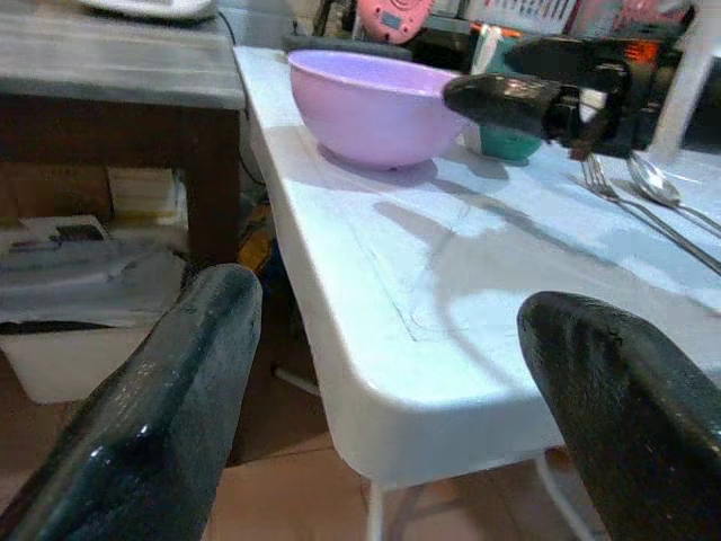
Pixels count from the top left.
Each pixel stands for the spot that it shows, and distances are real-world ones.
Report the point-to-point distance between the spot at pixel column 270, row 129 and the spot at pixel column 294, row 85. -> 83 millimeters
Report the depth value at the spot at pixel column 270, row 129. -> 400 millimeters
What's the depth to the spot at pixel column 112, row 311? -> 851 millimeters
